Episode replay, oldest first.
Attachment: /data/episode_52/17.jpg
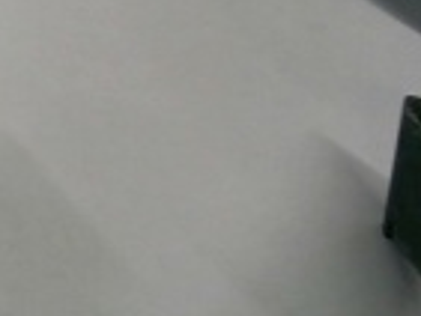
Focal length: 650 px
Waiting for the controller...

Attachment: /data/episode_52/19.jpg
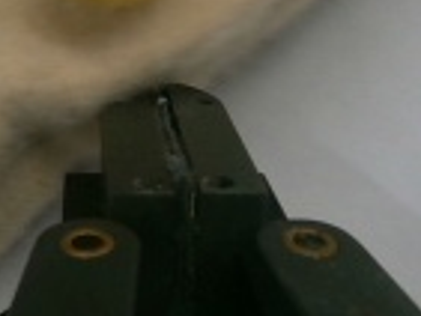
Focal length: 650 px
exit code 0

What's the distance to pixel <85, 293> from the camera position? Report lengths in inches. ~2.4 inches
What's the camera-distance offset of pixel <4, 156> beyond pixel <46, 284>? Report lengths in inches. ~1.4 inches
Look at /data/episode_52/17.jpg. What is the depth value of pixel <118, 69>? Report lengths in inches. ~4.8 inches
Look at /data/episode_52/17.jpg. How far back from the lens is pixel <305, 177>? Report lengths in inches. ~4.7 inches
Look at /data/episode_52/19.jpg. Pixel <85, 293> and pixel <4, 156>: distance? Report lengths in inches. ~1.7 inches
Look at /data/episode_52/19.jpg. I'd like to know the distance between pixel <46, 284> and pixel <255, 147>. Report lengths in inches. ~3.1 inches
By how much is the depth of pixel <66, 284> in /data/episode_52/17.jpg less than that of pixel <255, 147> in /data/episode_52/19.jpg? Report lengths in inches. 1.2 inches
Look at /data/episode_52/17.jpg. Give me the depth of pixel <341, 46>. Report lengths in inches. ~5.1 inches
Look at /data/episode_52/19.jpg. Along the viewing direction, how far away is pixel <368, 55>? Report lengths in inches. ~5.6 inches
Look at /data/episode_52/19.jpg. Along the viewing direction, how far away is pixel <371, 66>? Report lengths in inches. ~5.6 inches
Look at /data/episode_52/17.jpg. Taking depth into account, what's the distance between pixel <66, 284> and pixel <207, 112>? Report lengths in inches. ~1.6 inches
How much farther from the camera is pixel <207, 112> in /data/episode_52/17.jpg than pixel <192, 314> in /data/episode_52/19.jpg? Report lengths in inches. 1.7 inches
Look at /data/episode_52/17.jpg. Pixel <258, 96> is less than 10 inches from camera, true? yes
